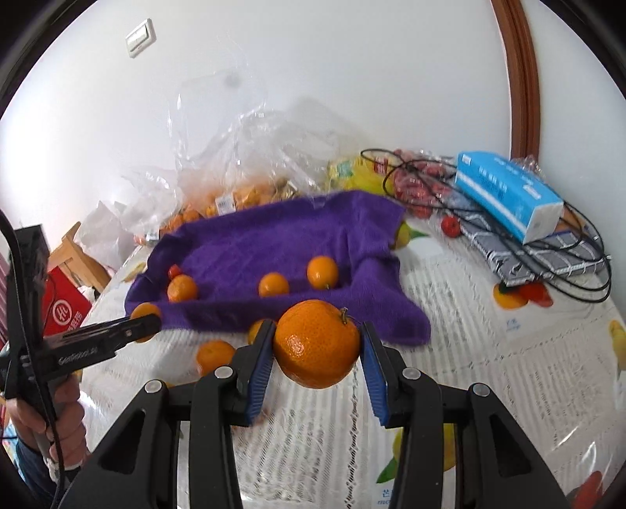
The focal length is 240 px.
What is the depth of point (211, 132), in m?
0.33
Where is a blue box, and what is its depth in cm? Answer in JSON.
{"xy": [509, 193], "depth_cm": 21.1}
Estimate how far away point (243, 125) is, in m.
0.32
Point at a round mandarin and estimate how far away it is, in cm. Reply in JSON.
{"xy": [316, 343], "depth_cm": 9.9}
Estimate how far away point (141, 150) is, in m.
0.47
